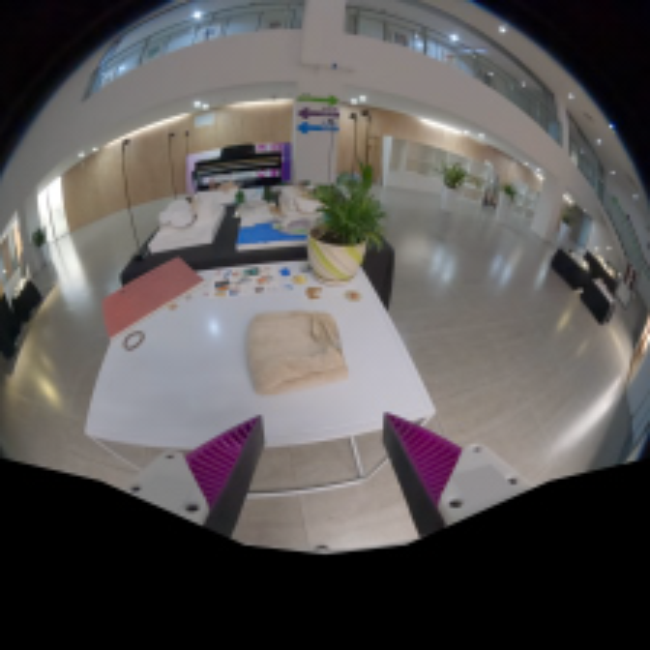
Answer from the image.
Hey, how wide's the beige towel at (x=288, y=349)? Answer in inches. -> 8.1 inches
